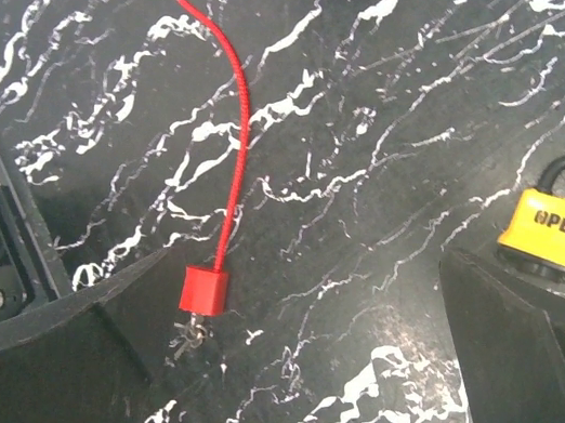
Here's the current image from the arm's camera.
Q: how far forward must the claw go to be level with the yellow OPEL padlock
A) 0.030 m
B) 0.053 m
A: B) 0.053 m
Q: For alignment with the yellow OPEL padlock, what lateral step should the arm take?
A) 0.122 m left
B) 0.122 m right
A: B) 0.122 m right
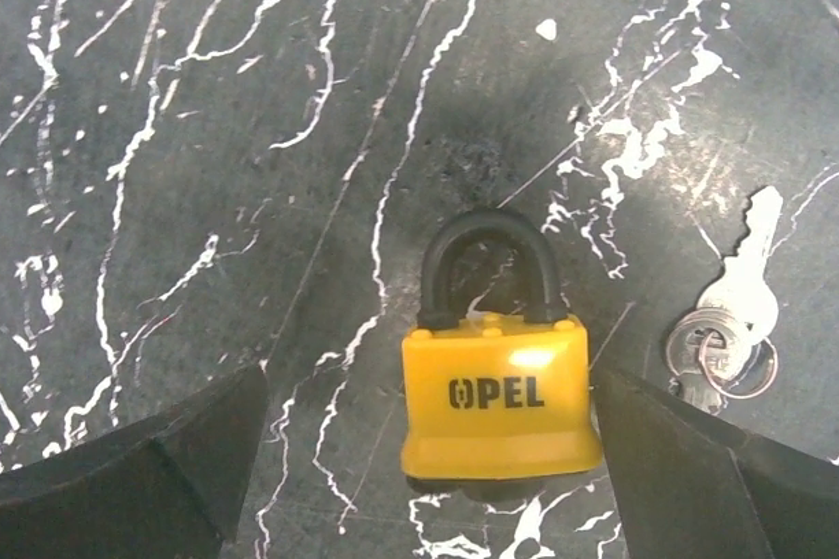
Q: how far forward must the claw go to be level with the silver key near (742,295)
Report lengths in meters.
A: 0.015 m.
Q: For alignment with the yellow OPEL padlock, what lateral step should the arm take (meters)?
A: 0.015 m right.
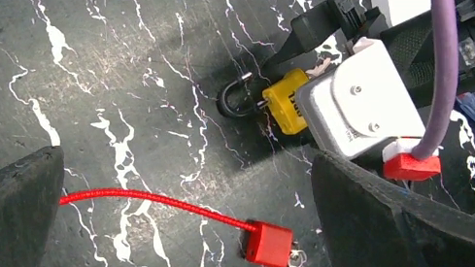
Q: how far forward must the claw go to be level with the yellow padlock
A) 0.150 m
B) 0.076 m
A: A) 0.150 m
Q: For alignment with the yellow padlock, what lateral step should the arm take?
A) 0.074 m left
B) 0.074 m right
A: B) 0.074 m right
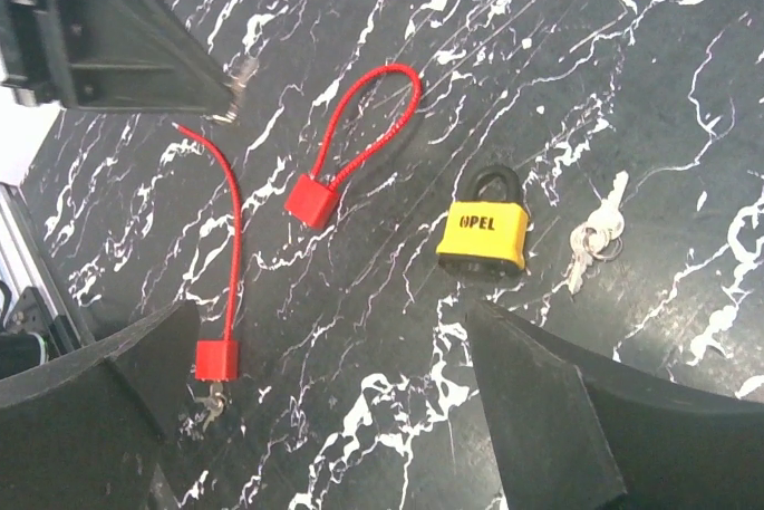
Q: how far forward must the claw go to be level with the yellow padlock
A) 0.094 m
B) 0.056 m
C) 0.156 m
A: A) 0.094 m
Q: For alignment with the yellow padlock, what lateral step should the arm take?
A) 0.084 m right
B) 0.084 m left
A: A) 0.084 m right
